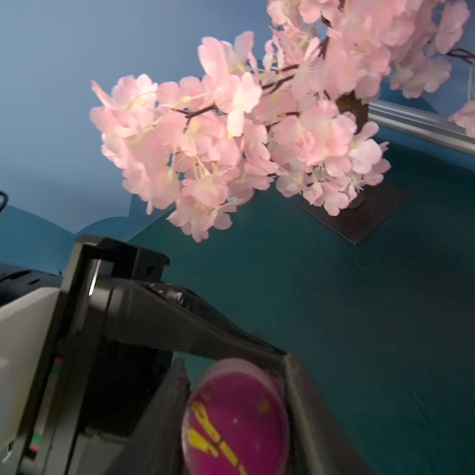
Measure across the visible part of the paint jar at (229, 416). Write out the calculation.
Real size ~ 2.5 cm
Opposite edges: (184, 416), (287, 416)
Apparent size = 287 - 184 = 103 px
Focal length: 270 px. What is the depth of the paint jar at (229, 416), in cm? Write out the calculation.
Depth = focal length * real size / apparent size = 270 * 2.5 / 103 = 6.6 cm
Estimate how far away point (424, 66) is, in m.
0.296
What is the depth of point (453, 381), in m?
0.306
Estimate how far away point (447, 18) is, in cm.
26.2
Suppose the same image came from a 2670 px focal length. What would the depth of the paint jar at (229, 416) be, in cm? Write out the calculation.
Depth = focal length * real size / apparent size = 2670 * 2.5 / 103 = 64.8 cm
